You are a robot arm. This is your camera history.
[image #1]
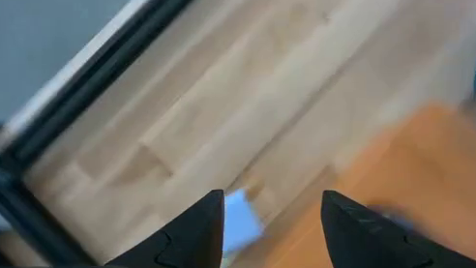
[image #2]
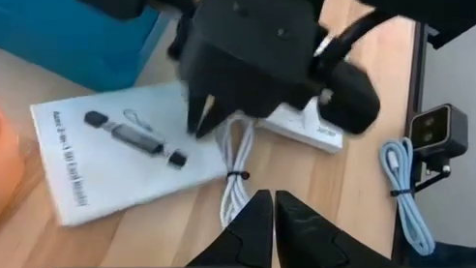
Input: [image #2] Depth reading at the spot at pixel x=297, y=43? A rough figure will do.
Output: 140 mm
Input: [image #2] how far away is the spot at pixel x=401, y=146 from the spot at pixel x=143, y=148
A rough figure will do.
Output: 242 mm
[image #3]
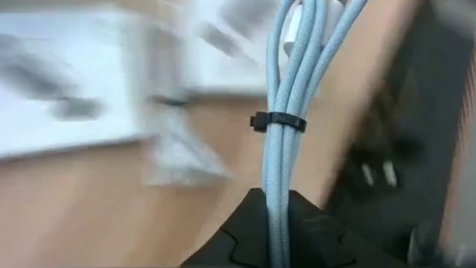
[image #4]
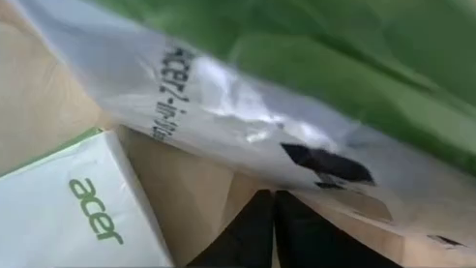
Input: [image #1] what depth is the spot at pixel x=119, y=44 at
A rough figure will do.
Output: 266 mm
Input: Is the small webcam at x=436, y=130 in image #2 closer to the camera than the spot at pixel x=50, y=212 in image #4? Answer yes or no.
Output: No
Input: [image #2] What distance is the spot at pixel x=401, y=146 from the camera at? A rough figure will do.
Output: 302 mm
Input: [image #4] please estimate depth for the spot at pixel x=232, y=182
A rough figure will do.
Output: 105 mm
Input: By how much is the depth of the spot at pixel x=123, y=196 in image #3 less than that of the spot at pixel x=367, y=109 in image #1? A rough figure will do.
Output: 76 mm
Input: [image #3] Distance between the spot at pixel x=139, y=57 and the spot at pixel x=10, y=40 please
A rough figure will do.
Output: 74 mm
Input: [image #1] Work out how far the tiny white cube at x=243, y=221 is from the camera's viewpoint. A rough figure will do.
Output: 239 mm
